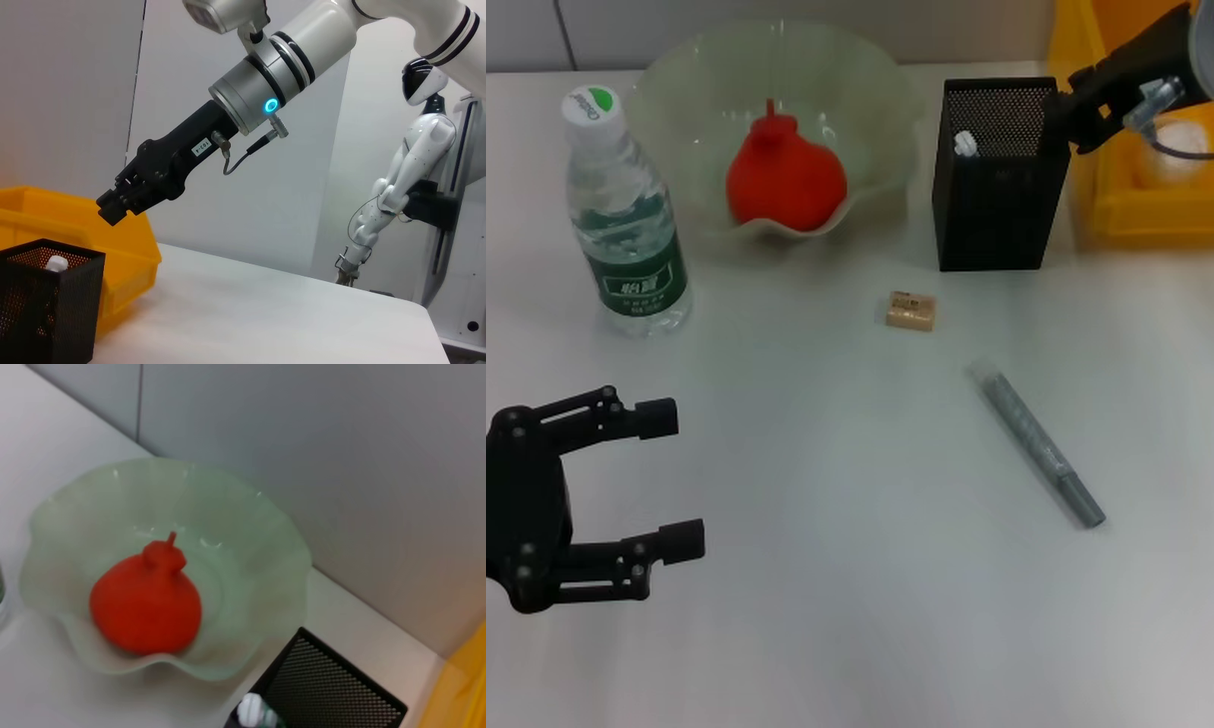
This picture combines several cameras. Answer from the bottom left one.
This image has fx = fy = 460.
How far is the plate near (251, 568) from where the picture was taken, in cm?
42 centimetres
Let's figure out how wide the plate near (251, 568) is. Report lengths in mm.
211 millimetres
